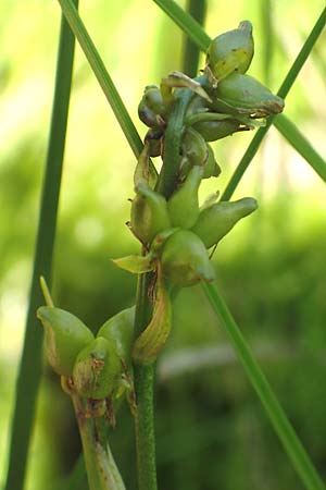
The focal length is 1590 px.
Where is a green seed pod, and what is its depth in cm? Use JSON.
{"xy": [63, 338], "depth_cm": 17.4}
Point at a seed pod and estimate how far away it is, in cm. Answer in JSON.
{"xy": [246, 97], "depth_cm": 16.6}
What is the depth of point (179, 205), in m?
0.162
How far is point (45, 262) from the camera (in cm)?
21.7
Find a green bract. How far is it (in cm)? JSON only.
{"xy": [154, 328], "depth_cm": 16.8}
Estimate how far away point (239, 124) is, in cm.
17.0
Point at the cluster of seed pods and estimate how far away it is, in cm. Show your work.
Location: (171, 217)
Edge pixels: (86, 396), (249, 24)
Size in pixels = √((249 - 86)² + (396 - 24)²) = 406 px
Real size ≈ 4.3 cm
Depth = focal length × real size / size in pixels = 1590 × 4.3 / 406 = 16.8 cm
